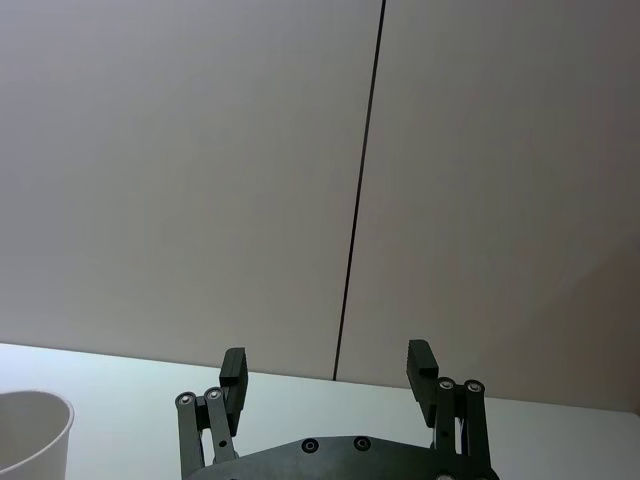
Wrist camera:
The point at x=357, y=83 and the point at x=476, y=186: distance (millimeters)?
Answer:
187 mm
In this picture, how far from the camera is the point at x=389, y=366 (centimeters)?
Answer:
54.1 cm
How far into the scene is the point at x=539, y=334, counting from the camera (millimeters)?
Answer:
520 mm
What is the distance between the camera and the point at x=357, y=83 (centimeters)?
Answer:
45.2 cm
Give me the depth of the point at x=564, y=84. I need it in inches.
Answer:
17.3 in
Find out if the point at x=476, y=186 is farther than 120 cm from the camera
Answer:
nope
